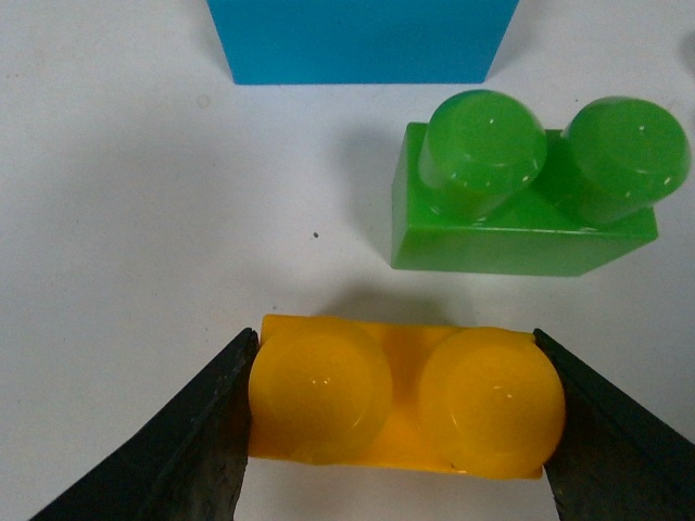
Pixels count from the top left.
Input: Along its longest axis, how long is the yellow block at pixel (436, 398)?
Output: 56 millimetres
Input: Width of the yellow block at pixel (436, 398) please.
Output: 29 millimetres
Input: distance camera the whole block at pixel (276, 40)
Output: 142 millimetres
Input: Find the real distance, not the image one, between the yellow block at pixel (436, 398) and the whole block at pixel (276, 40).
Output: 124 millimetres
